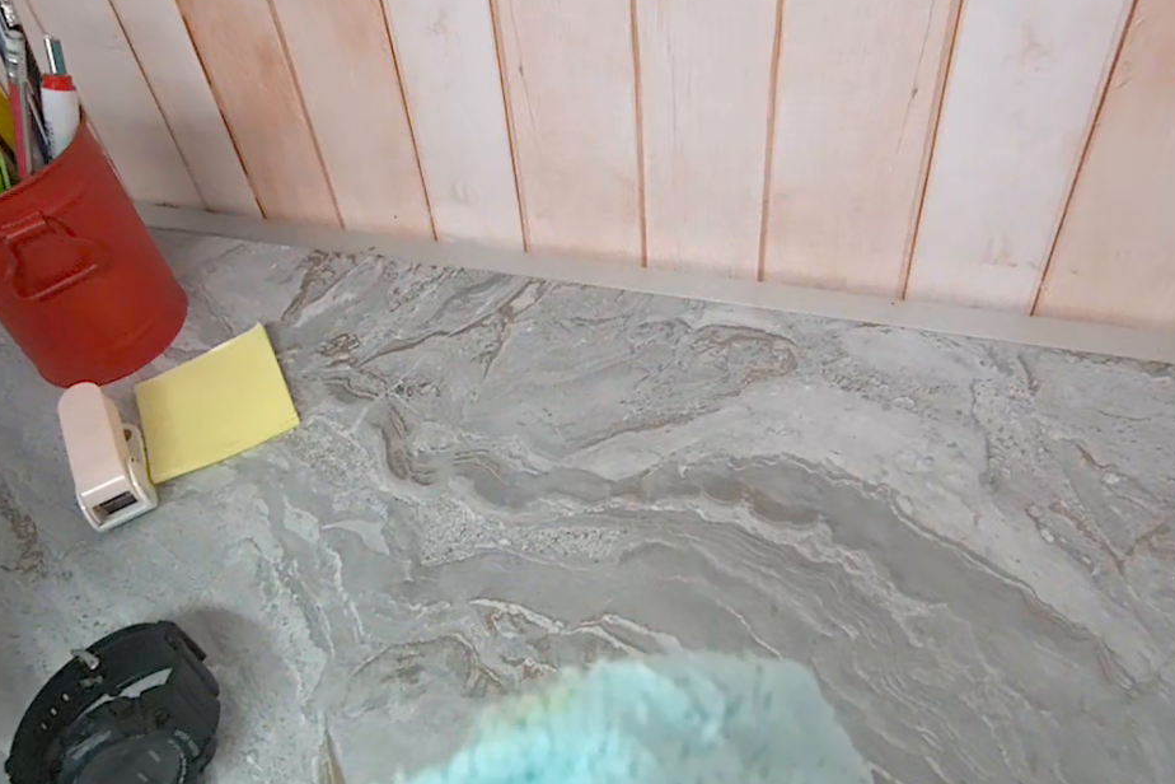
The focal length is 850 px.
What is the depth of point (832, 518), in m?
0.366
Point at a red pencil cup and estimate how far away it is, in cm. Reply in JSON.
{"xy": [51, 250], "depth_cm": 43.4}
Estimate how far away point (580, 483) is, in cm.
39.8
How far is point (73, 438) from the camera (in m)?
0.417
